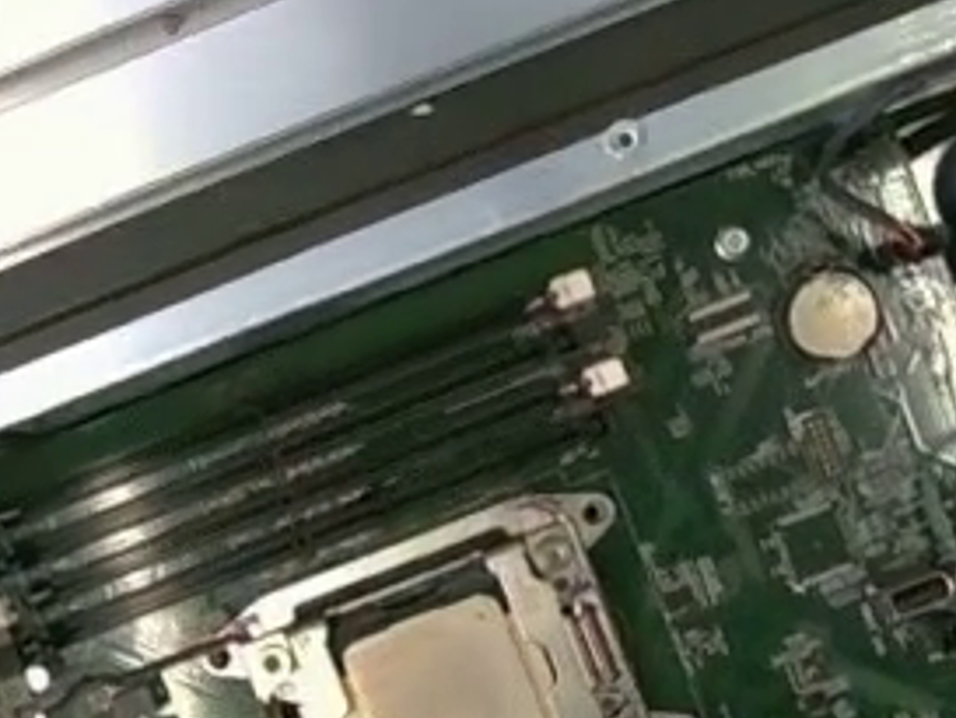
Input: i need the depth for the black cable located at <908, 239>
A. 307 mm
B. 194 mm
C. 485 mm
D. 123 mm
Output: A. 307 mm
